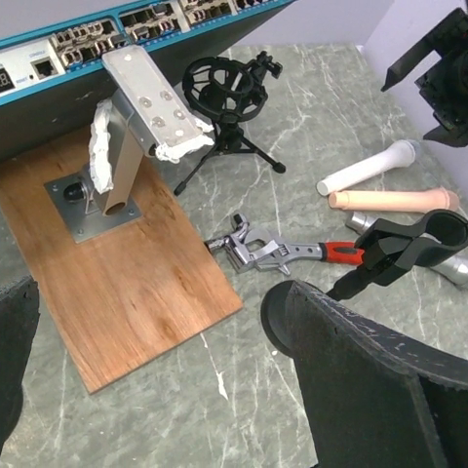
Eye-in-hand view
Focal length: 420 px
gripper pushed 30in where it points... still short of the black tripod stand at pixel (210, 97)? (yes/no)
no

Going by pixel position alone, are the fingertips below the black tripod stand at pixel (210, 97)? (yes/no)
yes

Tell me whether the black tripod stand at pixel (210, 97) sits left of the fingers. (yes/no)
no

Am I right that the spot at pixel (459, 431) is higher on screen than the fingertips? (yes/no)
no

